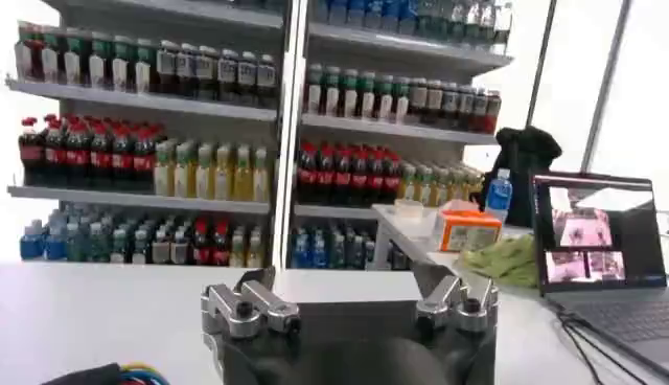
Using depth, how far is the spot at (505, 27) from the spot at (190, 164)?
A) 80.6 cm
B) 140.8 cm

B)

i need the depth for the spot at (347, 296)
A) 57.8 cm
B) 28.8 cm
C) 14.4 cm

A)

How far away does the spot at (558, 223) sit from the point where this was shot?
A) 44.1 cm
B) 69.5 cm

B)

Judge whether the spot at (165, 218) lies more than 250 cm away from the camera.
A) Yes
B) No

B)

